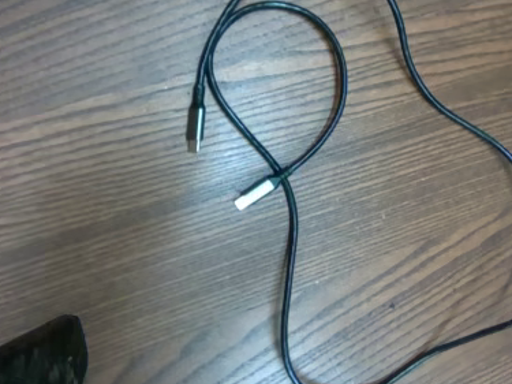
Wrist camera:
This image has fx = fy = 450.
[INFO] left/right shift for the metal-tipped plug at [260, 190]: left 3.2 centimetres
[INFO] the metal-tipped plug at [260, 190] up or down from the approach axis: down
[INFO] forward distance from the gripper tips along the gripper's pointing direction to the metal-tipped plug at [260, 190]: 19.5 centimetres
